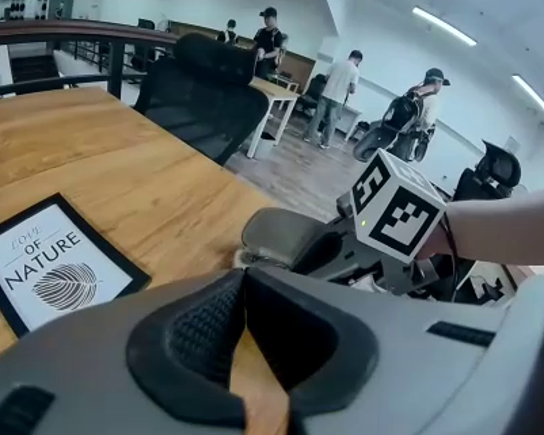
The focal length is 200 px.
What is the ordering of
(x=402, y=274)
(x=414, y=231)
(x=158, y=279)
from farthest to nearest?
(x=158, y=279) → (x=402, y=274) → (x=414, y=231)

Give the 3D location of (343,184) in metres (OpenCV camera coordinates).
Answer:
(0.960, -0.406, 2.677)

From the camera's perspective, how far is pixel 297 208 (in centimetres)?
187.0

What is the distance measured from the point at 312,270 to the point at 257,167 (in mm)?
1932

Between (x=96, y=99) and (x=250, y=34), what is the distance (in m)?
5.42

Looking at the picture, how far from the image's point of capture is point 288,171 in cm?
231.4

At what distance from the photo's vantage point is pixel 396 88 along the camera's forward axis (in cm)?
379.7

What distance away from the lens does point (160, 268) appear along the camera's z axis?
9.79 inches

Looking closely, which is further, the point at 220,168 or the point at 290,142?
the point at 290,142

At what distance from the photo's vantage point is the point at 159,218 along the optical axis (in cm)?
29.7

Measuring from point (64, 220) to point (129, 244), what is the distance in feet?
0.34

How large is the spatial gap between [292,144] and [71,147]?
3000 millimetres

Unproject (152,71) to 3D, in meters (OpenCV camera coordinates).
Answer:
(-0.468, -0.571, 0.585)

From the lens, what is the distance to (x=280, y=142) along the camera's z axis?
2867 mm

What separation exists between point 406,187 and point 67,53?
632.8 centimetres

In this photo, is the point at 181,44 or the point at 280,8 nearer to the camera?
the point at 181,44

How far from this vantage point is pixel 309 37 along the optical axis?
369.0 centimetres

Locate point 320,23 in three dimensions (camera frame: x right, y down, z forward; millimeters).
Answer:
(1351, -4365, 3421)

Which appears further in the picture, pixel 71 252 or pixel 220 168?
pixel 220 168

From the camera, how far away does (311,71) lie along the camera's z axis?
4270mm

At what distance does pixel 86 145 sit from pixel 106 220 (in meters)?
0.23

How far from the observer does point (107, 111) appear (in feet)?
1.40

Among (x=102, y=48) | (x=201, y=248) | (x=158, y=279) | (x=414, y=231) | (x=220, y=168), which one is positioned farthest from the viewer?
(x=102, y=48)
